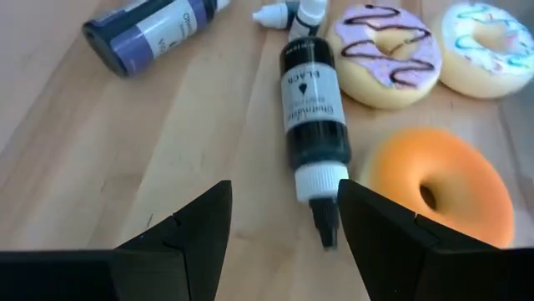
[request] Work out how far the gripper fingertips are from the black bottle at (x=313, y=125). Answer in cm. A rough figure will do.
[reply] Roughly 4 centimeters.
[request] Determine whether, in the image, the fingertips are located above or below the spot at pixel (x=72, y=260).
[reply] The fingertips appear above the spot at pixel (x=72, y=260) in the image.
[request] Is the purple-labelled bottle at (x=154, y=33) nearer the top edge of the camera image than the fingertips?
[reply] Yes.
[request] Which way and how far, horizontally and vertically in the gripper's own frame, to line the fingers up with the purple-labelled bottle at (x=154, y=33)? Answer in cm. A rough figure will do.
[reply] The gripper should go 8 centimeters left and 6 centimeters up.
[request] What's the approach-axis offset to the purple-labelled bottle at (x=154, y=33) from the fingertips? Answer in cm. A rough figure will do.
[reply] Around 7 centimeters to go.
